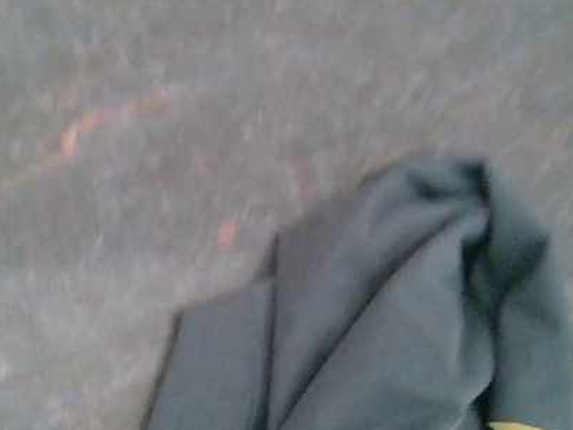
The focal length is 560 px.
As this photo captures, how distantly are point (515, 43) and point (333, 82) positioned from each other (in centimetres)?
25.8

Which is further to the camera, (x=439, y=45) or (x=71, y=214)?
(x=439, y=45)

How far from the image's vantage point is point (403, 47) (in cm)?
51.6

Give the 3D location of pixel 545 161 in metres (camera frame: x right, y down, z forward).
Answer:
(0.249, -0.050, 0.564)

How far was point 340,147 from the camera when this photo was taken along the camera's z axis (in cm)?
43.8

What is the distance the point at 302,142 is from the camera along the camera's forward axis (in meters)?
0.421

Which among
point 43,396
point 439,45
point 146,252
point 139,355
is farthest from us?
point 439,45

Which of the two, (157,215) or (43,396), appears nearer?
(43,396)

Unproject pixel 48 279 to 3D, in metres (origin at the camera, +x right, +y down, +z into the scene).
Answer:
(-0.133, 0.036, 0.298)

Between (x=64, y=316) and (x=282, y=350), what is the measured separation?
4.86 inches

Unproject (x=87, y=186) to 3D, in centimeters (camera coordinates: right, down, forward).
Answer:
(-12.0, -1.8, 32.7)

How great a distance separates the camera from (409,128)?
0.485m

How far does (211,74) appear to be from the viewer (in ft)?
1.314

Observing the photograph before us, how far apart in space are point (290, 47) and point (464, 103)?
183 millimetres

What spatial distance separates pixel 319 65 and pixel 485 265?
0.664ft

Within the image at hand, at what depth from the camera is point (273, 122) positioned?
0.414 meters

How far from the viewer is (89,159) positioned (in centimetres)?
33.4

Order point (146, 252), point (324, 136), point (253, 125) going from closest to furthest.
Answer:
point (146, 252), point (253, 125), point (324, 136)

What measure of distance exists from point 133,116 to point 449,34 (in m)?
0.339

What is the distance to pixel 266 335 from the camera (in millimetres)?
343

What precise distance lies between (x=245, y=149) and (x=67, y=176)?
0.413ft

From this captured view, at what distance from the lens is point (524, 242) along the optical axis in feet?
1.187
